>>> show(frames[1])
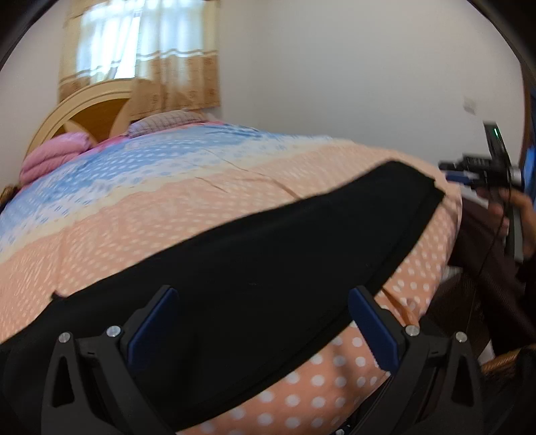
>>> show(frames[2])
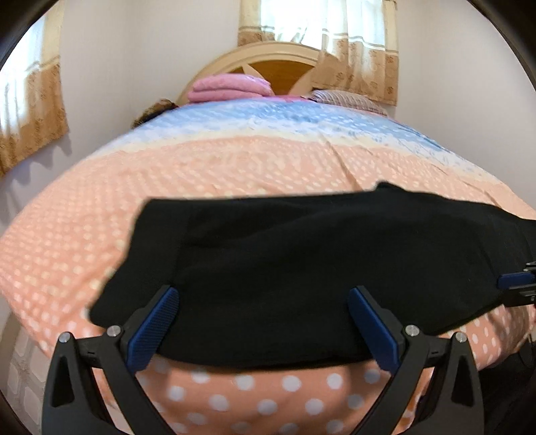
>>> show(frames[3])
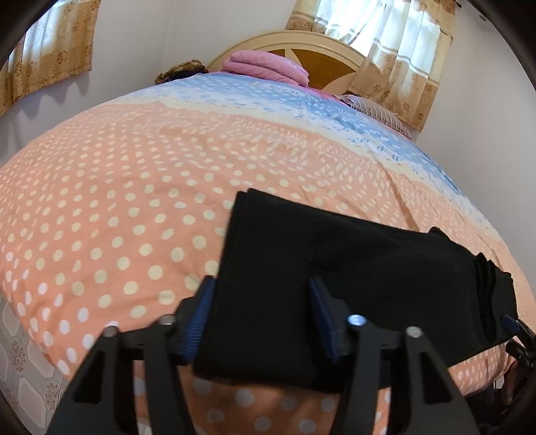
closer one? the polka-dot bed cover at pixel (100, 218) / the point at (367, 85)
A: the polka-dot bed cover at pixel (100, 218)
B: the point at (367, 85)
A
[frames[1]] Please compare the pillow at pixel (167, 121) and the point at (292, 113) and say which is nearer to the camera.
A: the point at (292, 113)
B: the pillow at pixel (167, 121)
B
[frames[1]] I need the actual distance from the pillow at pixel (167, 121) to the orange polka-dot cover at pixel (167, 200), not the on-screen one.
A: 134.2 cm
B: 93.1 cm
A
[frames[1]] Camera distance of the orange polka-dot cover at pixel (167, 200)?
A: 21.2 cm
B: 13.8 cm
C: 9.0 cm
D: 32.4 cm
D
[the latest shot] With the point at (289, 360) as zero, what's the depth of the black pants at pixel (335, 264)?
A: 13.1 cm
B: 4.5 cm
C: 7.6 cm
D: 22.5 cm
B
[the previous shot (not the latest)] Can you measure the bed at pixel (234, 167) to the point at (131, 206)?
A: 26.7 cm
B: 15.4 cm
B
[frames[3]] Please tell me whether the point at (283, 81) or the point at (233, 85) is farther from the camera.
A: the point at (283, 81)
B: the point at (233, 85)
A
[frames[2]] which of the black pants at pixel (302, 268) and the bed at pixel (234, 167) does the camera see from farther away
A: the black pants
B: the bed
B
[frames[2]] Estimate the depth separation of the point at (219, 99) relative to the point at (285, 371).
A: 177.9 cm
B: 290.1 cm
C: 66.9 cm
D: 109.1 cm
D
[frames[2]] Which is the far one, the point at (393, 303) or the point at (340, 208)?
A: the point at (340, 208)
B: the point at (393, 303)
A
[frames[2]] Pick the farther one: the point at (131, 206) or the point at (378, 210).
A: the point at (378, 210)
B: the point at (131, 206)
B
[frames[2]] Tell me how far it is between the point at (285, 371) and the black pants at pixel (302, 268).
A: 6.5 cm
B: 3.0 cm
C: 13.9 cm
A
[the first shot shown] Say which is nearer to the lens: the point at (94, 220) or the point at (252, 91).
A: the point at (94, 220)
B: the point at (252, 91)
A
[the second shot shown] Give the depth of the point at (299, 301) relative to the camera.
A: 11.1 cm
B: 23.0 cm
A
